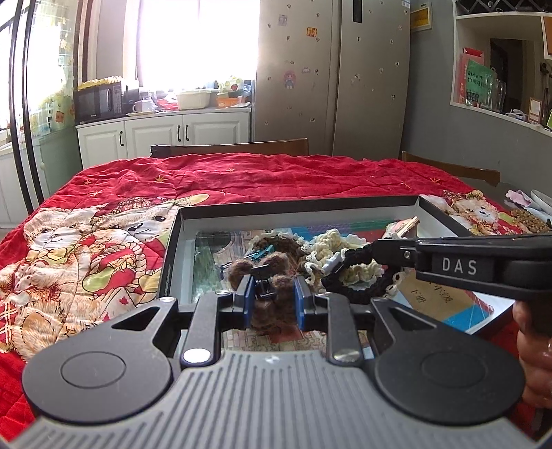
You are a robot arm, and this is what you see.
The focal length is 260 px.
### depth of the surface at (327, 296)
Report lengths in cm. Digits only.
10.0

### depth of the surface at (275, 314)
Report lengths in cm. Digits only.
14.5

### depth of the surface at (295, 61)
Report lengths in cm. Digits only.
115.7

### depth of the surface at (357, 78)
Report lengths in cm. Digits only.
122.3

